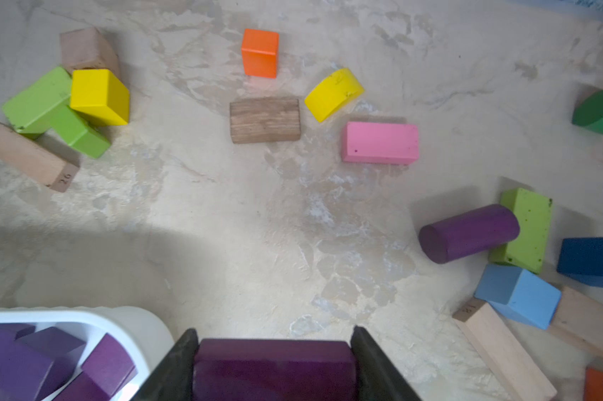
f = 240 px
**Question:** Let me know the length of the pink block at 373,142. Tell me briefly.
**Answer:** close to 6.3 cm

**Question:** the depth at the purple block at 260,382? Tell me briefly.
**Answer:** Roughly 7.5 cm from the viewpoint.

